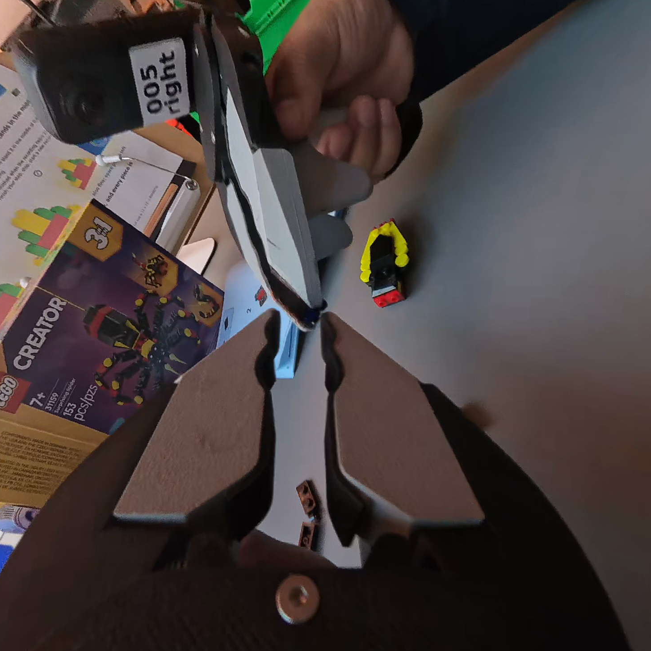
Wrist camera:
1. how far the spot at (75, 504) from the spot at (620, 461)
I need it in centimeters. Digits only.
16.0
2. If you measured straight from the spot at (50, 323) to the spot at (215, 422) with a ruler, what would you get, in centimeters? Digits only.
20.6
3. Estimate the distance between the camera and the spot at (288, 406). I need it in centimeters. Digits only.
23.2
4. How far does the spot at (620, 461) lie from the point of view of this shot, in centimeters? Digits only.
12.6
